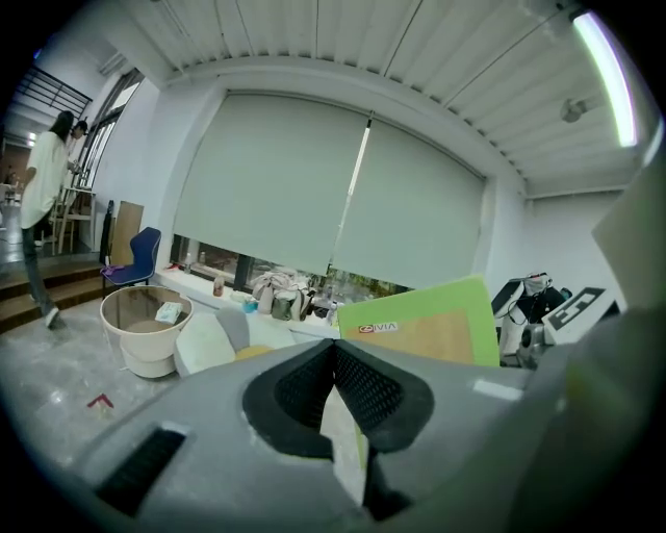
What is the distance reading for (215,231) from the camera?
1.288 meters

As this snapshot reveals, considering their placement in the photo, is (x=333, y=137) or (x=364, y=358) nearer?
(x=364, y=358)

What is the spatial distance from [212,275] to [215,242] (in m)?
0.387

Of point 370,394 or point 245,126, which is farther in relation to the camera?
point 245,126

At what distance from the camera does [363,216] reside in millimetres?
1437

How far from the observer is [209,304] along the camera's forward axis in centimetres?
116.2

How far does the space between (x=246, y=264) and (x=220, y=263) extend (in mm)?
491

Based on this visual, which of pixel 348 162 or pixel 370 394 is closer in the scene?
pixel 370 394

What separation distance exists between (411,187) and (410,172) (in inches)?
7.10

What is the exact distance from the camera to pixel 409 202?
58.19 inches

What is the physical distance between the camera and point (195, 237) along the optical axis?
4.150ft

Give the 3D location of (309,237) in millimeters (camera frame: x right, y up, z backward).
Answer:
(-219, 229, -1394)

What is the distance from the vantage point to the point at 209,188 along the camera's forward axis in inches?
48.67

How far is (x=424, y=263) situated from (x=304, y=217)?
1.315 meters

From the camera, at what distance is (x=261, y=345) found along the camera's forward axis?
1.040 m

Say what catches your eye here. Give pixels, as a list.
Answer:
- person [47, 199]

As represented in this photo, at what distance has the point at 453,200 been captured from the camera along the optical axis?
1.542 meters

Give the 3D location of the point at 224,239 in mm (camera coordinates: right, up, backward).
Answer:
(-1035, 220, -1305)
